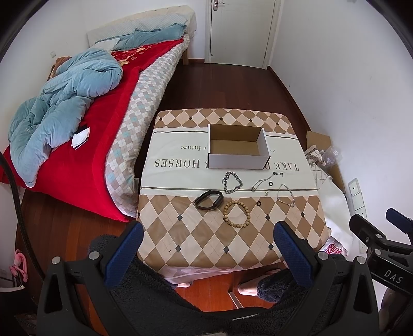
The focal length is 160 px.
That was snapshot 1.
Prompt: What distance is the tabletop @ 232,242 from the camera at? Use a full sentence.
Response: Relative to the camera, the tabletop @ 232,242 sits at a depth of 37.3 cm.

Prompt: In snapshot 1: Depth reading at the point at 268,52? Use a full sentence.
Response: The depth of the point at 268,52 is 163.0 cm.

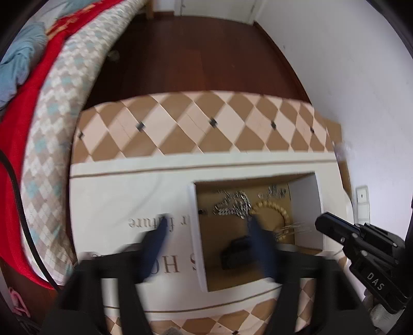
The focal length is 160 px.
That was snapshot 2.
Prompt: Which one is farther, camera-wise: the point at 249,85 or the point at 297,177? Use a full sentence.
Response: Of the point at 249,85 and the point at 297,177, the one sitting further away is the point at 249,85.

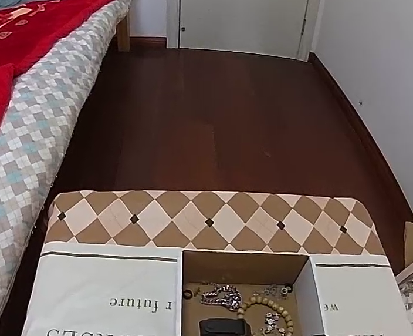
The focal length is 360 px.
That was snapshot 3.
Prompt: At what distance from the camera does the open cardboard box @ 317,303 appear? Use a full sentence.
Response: The open cardboard box @ 317,303 sits 40.7 cm from the camera.

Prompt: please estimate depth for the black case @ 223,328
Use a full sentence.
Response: The distance between the camera and the black case @ 223,328 comes out to 38.5 cm.

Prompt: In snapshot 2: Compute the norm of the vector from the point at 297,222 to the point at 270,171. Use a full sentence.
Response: The segment joining the point at 297,222 and the point at 270,171 has a length of 10.1 cm.

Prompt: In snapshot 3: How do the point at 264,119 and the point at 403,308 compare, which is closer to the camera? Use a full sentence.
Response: Of the point at 264,119 and the point at 403,308, the lower depth value goes to the point at 403,308.

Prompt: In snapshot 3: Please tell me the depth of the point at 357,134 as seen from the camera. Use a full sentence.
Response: The depth of the point at 357,134 is 169.5 cm.

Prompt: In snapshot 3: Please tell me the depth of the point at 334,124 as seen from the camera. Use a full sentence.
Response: The photo places the point at 334,124 at a depth of 175.5 cm.

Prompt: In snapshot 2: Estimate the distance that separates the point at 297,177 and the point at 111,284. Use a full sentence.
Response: The distance of the point at 297,177 from the point at 111,284 is about 33.3 cm.

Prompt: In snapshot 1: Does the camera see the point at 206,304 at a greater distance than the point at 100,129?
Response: yes

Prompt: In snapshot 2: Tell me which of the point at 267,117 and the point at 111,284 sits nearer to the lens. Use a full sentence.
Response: Weighing the point at 267,117 against the point at 111,284 for camera distance, the nearer is the point at 111,284.

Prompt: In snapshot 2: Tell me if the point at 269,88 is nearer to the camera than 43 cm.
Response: no

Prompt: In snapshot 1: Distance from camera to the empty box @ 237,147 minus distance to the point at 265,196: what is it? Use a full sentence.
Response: The offset in depth of the empty box @ 237,147 relative to the point at 265,196 is 8.4 cm.

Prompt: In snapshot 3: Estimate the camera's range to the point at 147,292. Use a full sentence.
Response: The distance between the lens and the point at 147,292 is 46.5 cm.

